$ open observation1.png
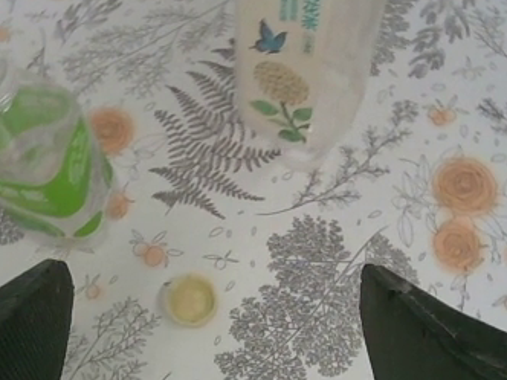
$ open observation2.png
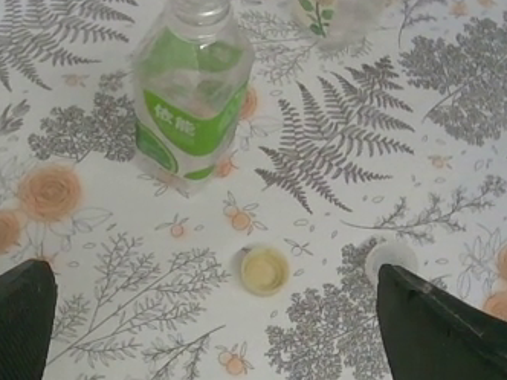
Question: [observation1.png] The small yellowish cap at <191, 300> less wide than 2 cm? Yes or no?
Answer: no

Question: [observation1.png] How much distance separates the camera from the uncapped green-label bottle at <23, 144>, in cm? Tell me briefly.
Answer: Roughly 27.3 cm.

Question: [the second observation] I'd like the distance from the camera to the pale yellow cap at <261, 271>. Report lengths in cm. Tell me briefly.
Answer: Around 38.7 cm.

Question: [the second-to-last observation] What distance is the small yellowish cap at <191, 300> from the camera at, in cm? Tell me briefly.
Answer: Estimated at 35.7 cm.

